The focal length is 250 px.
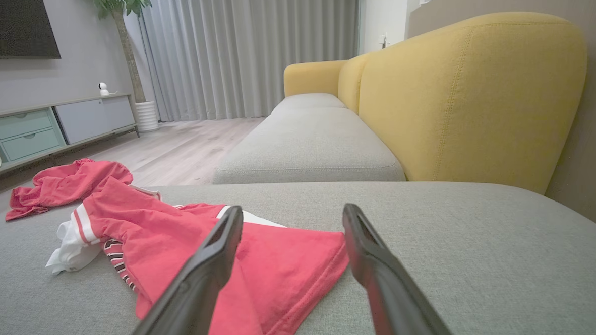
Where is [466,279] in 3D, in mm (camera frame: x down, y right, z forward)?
(108, 163, 232)

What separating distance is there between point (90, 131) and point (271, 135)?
2254mm

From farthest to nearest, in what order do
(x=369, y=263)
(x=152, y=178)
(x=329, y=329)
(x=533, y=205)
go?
(x=152, y=178) → (x=533, y=205) → (x=329, y=329) → (x=369, y=263)

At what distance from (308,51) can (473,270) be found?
3.752 m

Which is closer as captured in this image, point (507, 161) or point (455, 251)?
point (455, 251)

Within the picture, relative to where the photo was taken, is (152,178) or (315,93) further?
(315,93)

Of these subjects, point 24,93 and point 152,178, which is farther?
point 24,93

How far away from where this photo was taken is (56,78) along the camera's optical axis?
2291 millimetres

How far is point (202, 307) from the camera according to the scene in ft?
0.210

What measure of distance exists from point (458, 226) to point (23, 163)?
2.554 metres

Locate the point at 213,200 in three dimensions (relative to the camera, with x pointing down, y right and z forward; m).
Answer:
(0.056, -0.143, 0.410)

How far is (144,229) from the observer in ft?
0.842

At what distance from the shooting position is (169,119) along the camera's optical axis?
13.019 ft

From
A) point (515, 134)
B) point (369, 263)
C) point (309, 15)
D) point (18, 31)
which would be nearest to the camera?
point (369, 263)

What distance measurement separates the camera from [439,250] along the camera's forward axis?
27.2cm

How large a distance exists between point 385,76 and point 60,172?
1.046 metres

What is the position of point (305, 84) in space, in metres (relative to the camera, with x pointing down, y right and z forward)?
(-0.920, 0.083, 2.878)

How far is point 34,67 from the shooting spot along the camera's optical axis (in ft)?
6.867

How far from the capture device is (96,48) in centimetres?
277.7

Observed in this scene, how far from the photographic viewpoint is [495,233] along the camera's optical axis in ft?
0.983

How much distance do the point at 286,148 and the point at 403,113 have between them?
0.374 metres

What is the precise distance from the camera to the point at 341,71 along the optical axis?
8.665ft

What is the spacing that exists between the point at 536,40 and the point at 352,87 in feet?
4.485
